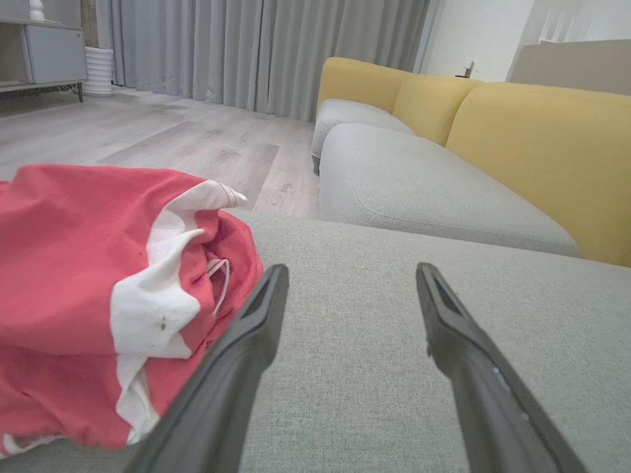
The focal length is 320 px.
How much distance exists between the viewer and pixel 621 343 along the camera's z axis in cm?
27.5

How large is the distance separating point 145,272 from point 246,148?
2117mm

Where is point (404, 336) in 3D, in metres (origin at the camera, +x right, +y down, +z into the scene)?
(0.074, 0.083, 0.256)

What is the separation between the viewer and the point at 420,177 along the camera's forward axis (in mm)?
786

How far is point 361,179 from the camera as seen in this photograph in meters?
0.773

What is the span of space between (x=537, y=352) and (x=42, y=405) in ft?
1.098

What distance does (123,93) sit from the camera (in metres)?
3.158

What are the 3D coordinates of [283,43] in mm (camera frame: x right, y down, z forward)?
(-313, -1948, 3321)

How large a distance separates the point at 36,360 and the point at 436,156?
116.9 centimetres

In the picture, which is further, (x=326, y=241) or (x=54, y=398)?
(x=326, y=241)

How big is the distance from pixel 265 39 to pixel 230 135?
1.515 meters

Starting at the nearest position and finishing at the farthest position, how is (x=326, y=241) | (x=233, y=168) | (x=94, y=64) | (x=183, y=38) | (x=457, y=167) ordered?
(x=326, y=241) → (x=457, y=167) → (x=233, y=168) → (x=94, y=64) → (x=183, y=38)

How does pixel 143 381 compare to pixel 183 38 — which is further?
pixel 183 38

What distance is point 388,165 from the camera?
33.86 inches

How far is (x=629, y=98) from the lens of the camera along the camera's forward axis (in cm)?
70.1

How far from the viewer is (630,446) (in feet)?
0.611

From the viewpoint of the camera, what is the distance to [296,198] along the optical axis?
1.531m

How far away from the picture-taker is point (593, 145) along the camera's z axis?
72.9 cm

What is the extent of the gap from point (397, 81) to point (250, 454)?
2.919 m

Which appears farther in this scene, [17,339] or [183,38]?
[183,38]

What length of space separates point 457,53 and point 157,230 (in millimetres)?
2778

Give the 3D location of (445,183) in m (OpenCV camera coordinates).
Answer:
(0.327, -0.134, 0.779)

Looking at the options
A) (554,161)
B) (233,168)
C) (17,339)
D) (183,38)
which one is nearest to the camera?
(17,339)
